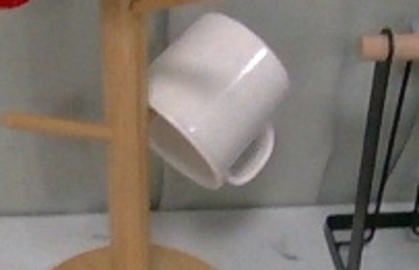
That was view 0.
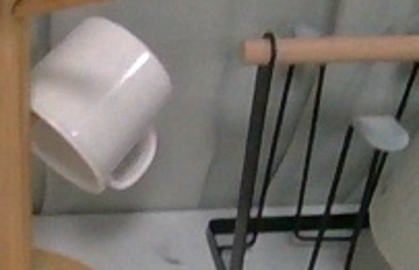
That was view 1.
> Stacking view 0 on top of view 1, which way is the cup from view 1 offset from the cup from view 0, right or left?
left
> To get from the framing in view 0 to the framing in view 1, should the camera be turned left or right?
right
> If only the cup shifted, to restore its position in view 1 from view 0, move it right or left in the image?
left
